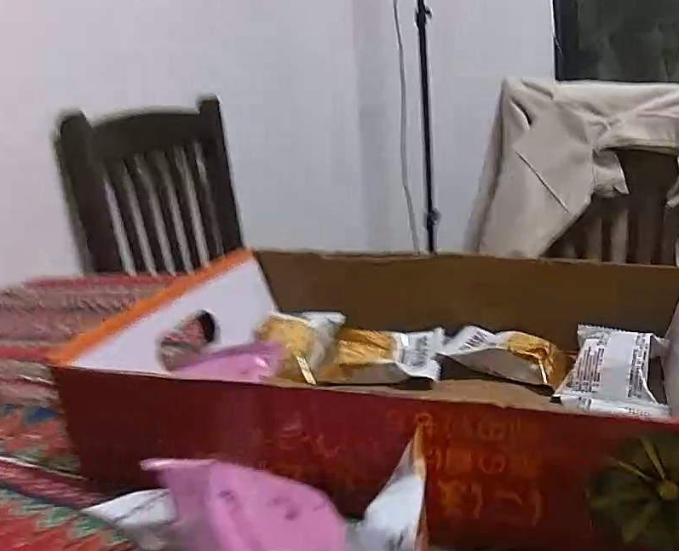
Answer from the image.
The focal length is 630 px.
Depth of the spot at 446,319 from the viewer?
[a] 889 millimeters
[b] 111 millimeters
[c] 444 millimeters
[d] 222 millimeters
[c]
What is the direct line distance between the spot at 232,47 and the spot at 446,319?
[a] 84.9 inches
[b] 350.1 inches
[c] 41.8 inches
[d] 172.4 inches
[c]
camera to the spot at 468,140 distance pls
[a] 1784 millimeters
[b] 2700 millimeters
[a]
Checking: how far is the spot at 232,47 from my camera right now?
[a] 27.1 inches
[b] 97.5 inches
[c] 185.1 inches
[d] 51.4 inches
[d]
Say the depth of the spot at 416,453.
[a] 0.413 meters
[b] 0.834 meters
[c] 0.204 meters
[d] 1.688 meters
[c]
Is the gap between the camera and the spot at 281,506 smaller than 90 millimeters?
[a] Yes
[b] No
[b]
